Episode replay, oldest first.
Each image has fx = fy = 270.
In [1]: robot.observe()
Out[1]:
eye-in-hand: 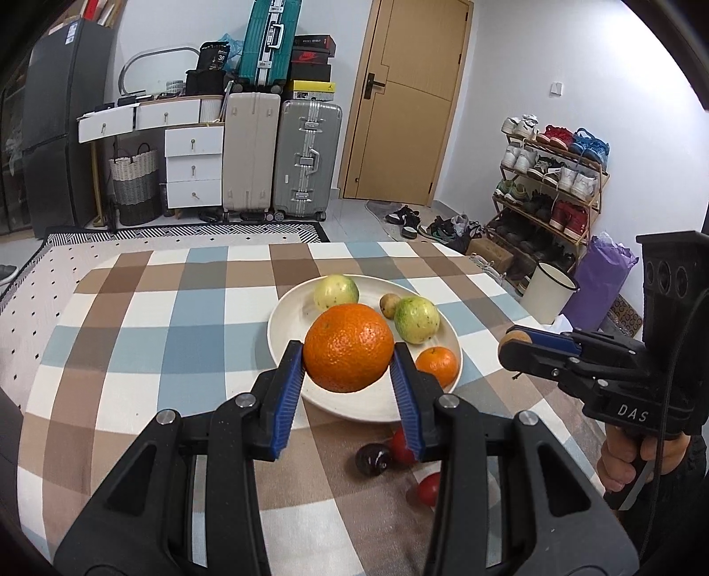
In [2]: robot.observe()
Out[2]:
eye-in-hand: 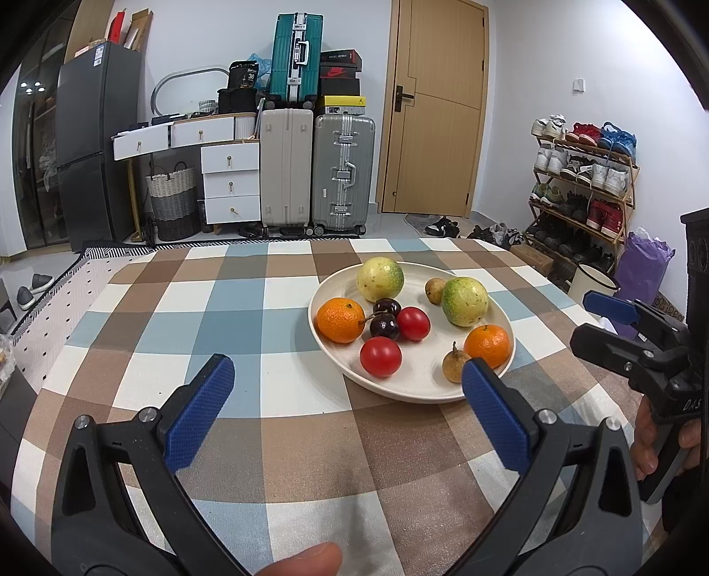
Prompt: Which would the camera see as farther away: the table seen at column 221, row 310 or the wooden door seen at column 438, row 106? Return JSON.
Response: {"answer": "wooden door"}

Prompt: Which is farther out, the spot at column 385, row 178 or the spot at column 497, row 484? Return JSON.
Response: {"answer": "spot at column 385, row 178"}

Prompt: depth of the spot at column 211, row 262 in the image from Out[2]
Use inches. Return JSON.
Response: {"answer_in": 13.7}

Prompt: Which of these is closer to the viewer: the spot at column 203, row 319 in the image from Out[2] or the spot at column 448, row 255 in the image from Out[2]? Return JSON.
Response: {"answer": "spot at column 203, row 319 in the image from Out[2]"}

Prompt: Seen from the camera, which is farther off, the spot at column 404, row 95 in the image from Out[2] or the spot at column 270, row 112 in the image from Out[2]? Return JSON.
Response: {"answer": "spot at column 404, row 95 in the image from Out[2]"}

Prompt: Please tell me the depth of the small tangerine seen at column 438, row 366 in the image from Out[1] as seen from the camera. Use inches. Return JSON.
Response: {"answer_in": 8.8}

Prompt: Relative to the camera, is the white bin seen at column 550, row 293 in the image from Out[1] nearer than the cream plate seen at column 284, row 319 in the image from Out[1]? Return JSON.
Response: {"answer": false}

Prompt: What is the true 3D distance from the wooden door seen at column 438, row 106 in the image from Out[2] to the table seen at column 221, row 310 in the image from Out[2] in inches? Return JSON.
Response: {"answer_in": 87.0}

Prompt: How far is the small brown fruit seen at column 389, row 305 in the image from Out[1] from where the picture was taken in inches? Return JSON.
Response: {"answer_in": 12.1}

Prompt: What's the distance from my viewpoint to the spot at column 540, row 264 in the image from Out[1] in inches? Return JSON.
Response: {"answer_in": 42.1}

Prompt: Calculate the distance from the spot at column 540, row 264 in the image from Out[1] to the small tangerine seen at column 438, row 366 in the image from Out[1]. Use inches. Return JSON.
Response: {"answer_in": 47.5}

